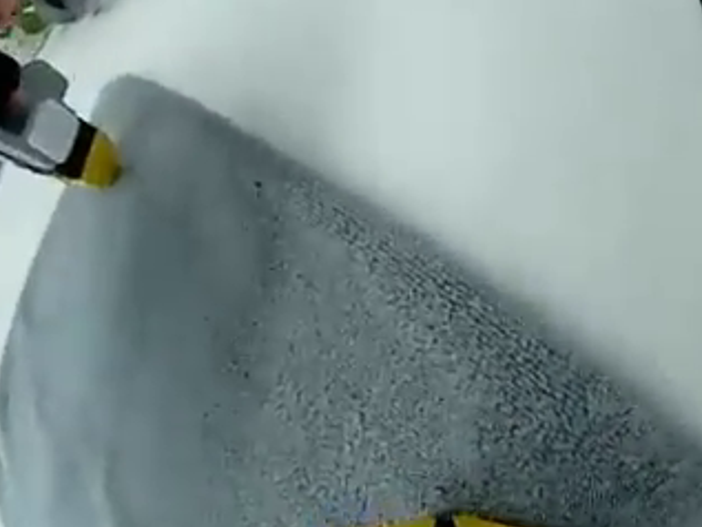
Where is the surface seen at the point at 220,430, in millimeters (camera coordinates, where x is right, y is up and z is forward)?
(-49, -57, 155)

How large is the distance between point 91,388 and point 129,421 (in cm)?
3.9

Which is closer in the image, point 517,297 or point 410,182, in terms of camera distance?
point 517,297

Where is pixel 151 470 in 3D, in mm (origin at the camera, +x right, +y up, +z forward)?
(-88, -81, 169)

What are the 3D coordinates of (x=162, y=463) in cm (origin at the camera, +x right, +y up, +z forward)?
(-8.0, -7.6, 16.7)

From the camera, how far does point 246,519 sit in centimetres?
14.2

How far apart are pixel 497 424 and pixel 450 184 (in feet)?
0.24

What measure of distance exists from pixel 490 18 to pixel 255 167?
103 millimetres

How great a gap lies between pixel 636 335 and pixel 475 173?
0.221 feet

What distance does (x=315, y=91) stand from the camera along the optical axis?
0.592 ft

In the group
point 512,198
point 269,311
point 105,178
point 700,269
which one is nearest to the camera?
point 700,269

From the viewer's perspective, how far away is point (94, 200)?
0.24 metres

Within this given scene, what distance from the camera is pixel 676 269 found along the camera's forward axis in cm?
10.1

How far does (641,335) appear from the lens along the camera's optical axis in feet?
0.33

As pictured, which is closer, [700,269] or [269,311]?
[700,269]

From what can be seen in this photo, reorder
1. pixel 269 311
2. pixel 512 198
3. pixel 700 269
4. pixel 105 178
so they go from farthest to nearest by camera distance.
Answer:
pixel 105 178 → pixel 269 311 → pixel 512 198 → pixel 700 269

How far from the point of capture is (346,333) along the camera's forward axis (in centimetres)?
13.7

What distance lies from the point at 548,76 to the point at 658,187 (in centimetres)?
5.2

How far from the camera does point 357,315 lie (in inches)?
5.38

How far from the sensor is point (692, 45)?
0.11 m

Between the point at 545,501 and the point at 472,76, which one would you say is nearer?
the point at 545,501

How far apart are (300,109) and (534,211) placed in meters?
0.10

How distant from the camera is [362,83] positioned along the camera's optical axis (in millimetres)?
170
